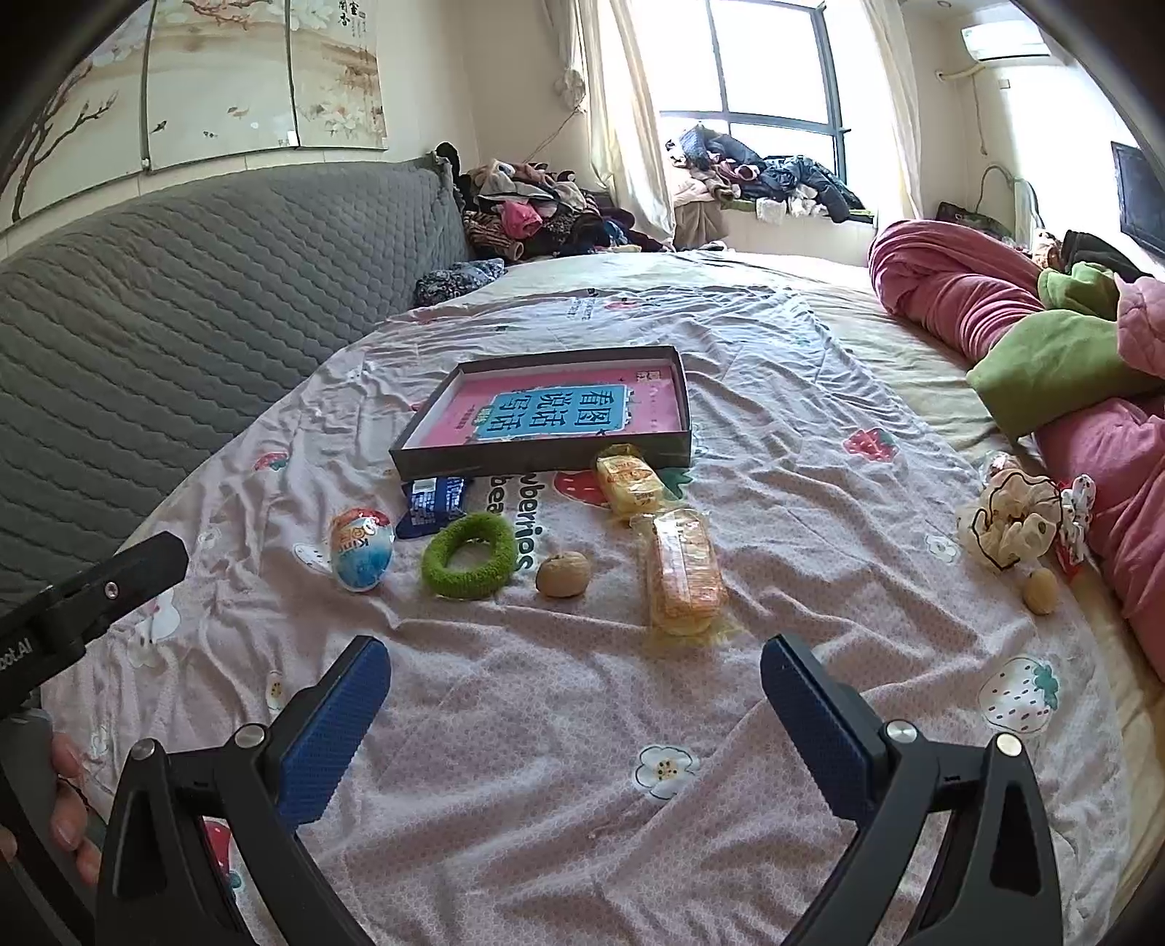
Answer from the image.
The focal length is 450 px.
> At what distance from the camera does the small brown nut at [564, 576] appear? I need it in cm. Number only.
27.5
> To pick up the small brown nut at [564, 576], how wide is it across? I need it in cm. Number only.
3.4
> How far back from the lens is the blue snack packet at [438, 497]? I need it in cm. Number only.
38.4
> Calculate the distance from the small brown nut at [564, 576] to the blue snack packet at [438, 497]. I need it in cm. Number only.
16.7
